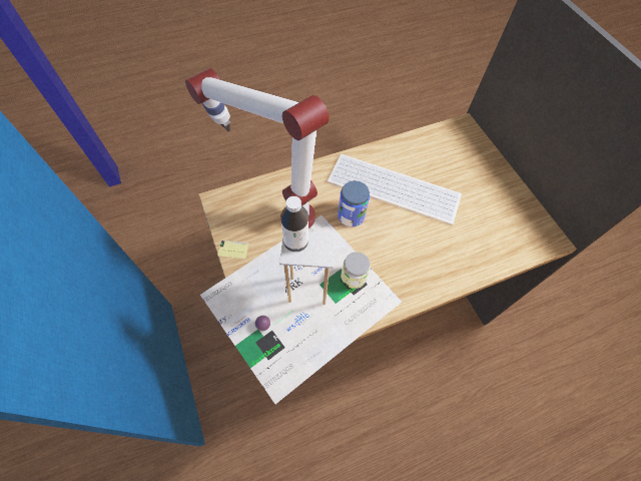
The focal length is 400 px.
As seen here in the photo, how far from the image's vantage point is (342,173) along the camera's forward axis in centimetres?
136.9

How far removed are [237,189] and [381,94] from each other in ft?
5.661

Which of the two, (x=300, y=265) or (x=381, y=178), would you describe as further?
(x=381, y=178)

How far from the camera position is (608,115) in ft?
3.382

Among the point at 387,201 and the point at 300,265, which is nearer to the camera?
the point at 300,265

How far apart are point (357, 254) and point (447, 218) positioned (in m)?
0.360

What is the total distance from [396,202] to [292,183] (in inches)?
15.48

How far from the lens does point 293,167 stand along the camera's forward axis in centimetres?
102.5

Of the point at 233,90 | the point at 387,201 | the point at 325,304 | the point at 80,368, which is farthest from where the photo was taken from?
the point at 387,201

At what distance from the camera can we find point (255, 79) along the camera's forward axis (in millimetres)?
2746

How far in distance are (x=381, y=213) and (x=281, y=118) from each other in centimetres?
53.4

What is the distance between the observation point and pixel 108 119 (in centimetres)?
253.6

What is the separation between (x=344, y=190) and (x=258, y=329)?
0.464 m

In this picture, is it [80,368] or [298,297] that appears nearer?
[80,368]

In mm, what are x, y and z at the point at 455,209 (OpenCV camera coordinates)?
(439, -100, 1309)

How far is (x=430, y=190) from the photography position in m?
1.340

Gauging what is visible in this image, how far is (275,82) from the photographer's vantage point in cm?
273.6

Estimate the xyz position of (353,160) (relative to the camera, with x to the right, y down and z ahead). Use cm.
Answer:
(11.3, -27.6, 139.4)

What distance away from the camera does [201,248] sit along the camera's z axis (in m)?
2.115

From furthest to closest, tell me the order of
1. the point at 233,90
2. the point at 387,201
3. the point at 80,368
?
the point at 387,201 > the point at 233,90 > the point at 80,368

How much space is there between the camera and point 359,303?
1162 mm

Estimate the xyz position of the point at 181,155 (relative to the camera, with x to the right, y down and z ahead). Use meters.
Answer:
(-0.832, -0.508, 2.410)

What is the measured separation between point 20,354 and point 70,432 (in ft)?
4.347
